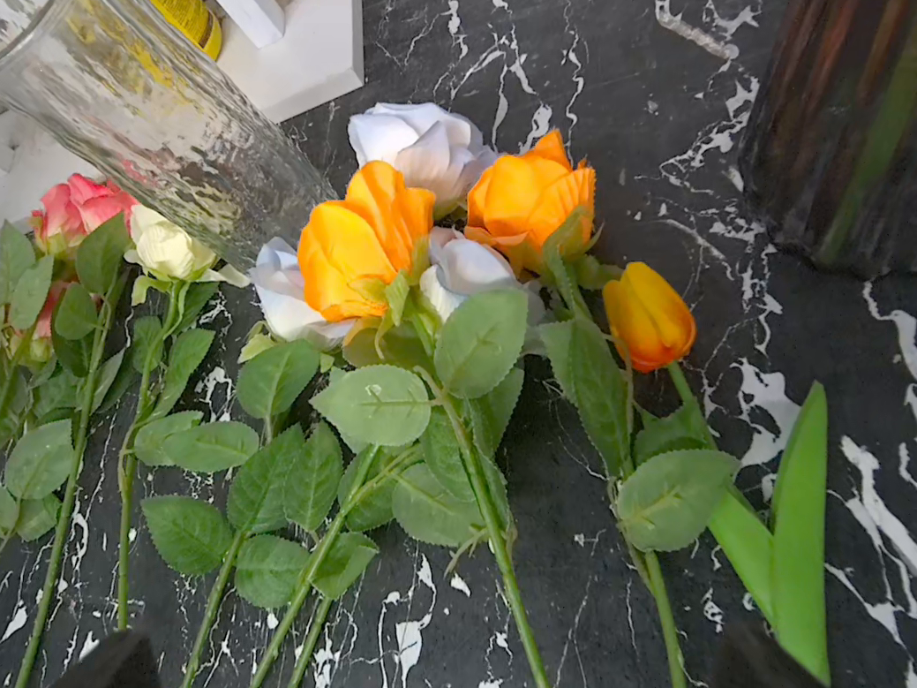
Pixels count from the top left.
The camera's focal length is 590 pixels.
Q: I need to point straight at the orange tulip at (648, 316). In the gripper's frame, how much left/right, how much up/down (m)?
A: right 0.088 m, down 0.024 m
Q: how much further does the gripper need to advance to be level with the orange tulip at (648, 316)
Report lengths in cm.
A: approximately 16.5 cm
